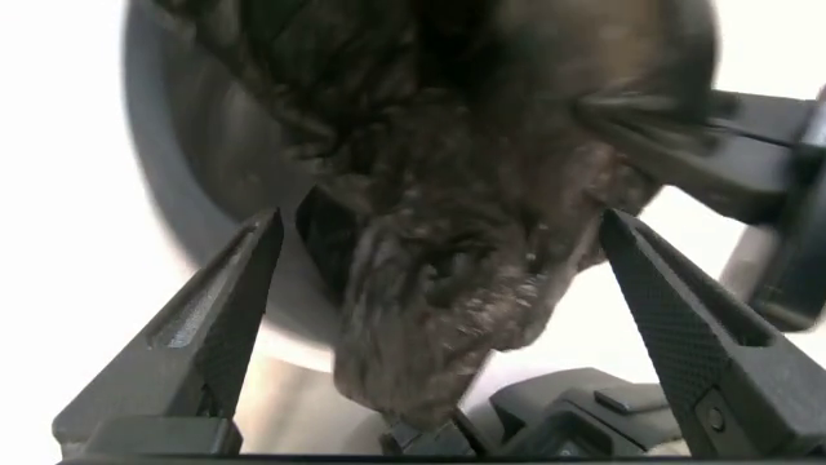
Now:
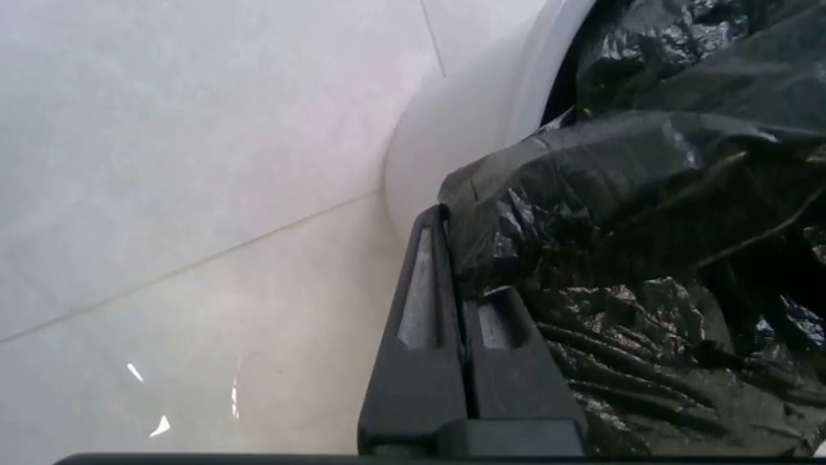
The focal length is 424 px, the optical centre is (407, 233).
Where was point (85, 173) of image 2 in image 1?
out of view
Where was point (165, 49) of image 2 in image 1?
out of view
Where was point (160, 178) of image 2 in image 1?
out of view
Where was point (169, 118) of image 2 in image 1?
out of view
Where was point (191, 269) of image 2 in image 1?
out of view
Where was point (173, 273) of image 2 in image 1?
out of view
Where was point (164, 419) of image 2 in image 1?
out of view
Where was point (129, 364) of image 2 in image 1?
out of view
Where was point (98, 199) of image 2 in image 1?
out of view
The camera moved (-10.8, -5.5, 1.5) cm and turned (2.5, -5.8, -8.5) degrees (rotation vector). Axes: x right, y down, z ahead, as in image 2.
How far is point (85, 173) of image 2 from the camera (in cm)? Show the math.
In image 1: out of view, so can't triangulate
Estimated depth ≈ 29.7 cm
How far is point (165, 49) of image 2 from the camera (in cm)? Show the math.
In image 1: out of view, so can't triangulate
Estimated depth ≈ 29.8 cm
